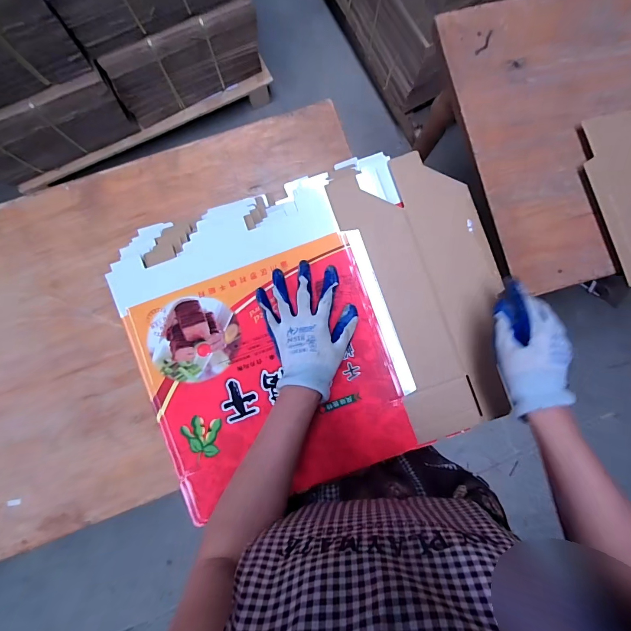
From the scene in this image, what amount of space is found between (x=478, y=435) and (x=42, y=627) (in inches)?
71.69

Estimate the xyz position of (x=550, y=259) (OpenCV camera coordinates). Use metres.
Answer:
(0.461, -0.110, 0.641)

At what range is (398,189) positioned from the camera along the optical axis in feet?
1.641

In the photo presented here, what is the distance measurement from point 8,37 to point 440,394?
1.279 metres

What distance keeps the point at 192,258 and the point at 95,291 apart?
0.755 feet

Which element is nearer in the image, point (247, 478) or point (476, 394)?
point (247, 478)

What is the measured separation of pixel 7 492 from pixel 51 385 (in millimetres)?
191

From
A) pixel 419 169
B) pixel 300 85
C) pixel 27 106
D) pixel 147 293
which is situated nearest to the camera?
pixel 419 169

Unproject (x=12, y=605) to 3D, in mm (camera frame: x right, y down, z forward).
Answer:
(-1089, 1046, 1300)

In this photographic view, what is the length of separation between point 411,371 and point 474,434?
1.168m

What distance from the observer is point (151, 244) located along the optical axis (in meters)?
0.556

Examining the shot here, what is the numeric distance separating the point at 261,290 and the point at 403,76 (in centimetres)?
113.9

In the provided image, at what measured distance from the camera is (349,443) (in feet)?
1.658

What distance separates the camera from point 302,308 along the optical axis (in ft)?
1.591

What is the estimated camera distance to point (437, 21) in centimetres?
65.1

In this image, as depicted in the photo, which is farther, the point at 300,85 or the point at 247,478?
the point at 300,85

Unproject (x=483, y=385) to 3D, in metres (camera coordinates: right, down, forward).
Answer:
(0.248, 0.102, 0.492)

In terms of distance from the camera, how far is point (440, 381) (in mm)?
497

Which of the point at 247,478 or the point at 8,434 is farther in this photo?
the point at 8,434

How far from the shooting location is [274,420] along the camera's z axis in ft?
1.468

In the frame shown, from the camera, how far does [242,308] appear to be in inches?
20.60

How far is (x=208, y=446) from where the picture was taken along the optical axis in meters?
0.525

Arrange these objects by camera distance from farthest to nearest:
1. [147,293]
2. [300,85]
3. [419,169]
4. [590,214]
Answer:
[300,85] → [590,214] → [147,293] → [419,169]
